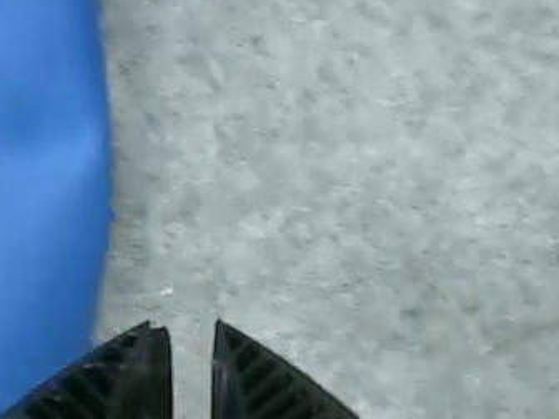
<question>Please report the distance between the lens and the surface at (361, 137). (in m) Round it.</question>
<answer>About 0.20 meters from the camera.</answer>
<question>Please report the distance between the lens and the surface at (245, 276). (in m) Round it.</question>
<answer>About 0.21 meters from the camera.</answer>
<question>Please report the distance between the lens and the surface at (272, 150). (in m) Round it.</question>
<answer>About 0.20 meters from the camera.</answer>
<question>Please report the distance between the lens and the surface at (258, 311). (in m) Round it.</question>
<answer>About 0.21 meters from the camera.</answer>
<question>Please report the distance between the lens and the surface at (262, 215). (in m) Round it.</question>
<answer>About 0.21 meters from the camera.</answer>
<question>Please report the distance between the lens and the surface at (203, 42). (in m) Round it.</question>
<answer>About 0.19 meters from the camera.</answer>
